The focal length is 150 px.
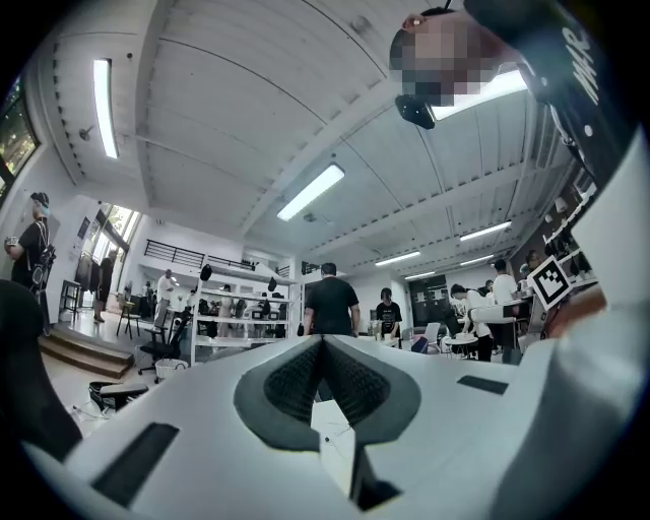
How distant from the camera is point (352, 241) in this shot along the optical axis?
3.329 metres

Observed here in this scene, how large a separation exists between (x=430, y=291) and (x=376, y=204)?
4904 mm

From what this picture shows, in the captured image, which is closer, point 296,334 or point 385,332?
point 385,332

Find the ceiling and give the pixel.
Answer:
(255, 103)

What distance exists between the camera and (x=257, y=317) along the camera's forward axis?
2585mm

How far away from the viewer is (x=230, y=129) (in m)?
1.184

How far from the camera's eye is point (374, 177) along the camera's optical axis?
190.0cm

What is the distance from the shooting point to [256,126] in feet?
3.975

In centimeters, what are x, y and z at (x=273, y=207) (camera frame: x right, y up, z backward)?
(-82.5, 93.4, -253.1)

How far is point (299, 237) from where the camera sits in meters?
3.553

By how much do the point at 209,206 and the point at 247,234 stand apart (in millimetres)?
1050

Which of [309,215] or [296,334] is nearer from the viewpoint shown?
[309,215]

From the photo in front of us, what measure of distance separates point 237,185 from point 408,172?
2.450m

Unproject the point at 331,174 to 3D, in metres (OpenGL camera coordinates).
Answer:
(0.110, 0.901, -1.458)

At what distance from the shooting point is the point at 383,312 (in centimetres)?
225.9

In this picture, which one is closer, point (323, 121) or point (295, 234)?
point (323, 121)

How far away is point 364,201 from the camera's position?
238.7 centimetres

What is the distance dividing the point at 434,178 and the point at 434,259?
13.625 ft
